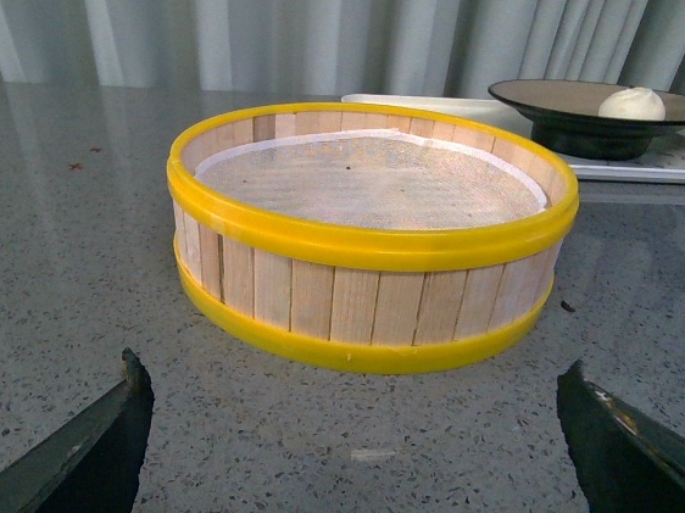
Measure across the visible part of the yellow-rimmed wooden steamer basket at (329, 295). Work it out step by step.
Physical span ≈ 17.7 cm
Edges: (176, 223), (558, 253)
Apparent span = √((558 - 176)² + (253 - 223)²) = 383 px
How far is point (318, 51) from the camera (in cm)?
69.2
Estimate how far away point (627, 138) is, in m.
0.43
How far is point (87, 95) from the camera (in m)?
0.65
